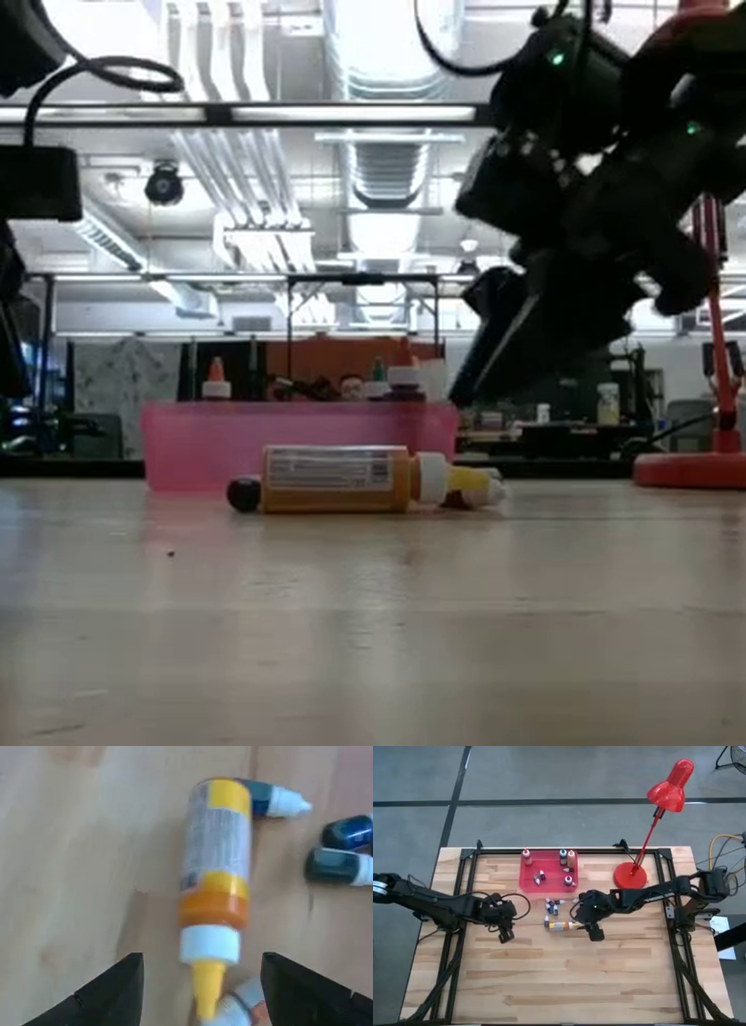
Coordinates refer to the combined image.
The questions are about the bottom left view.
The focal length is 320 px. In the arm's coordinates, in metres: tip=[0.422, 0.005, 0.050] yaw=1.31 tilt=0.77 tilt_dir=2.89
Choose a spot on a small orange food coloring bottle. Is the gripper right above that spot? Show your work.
Small orange food coloring bottle: at (232, 1016)
Where the gripper would land: (203, 992)
Gap right in the image: about 0.013 m
Gap up in the image: about -0.010 m
Image right, in the arm's axes = (cos(yaw), sin(yaw)) = (cos(1.31), sin(1.31)) = (0.258, 0.966)
Image up, in the arm's axes = (-sin(yaw), cos(yaw)) = (-0.966, 0.258)
Move = gap right * image right + gap up * image up = 0.013 * (0.258, 0.966) + (-0.010) * (-0.966, 0.258) = (0.013, 0.010) m
New position = tip + move = (0.422, 0.005) + (0.013, 0.010) = (0.435, 0.015) m
Distance to move = sqrt(0.013^2 + 0.010^2) = 0.016 m
Lined up (within 0.02 m)? 0.016 < 0.02, so yes
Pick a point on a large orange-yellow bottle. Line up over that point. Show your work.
Large orange-yellow bottle: at (216, 867)
Where the gripper would land: (203, 992)
Gap right in the image: about 0.007 m
Gap up in the image: about 0.055 m
Image right, in the arm's axes = (cos(yaw), sin(yaw)) = (cos(1.31), sin(1.31)) = (0.258, 0.966)
Image up, in the arm's axes = (-sin(yaw), cos(yaw)) = (-0.966, 0.258)
Move = gap right * image right + gap up * image up = 0.007 * (0.258, 0.966) + 0.055 * (-0.966, 0.258) = (-0.051, 0.021) m
New position = tip + move = (0.422, 0.005) + (-0.051, 0.021) = (0.371, 0.026) m
Distance to move = sqrt((-0.051)^2 + 0.021^2) = 0.055 m
Lined up before the move (within 0.02 m)? 0.055 >= 0.02, so no
